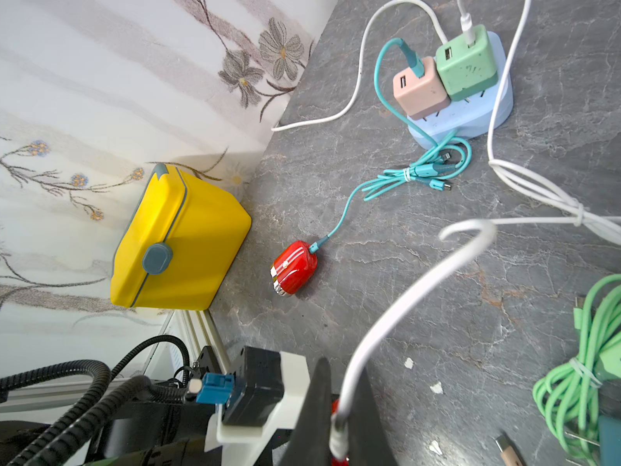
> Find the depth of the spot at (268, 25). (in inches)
Roughly 21.7 inches.
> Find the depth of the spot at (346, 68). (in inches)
Roughly 17.5 inches.
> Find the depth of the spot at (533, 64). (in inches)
Roughly 9.0 inches.
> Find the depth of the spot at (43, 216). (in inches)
Roughly 19.5 inches.
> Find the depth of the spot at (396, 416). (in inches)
Roughly 9.3 inches.
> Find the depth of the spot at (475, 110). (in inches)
Roughly 8.9 inches.
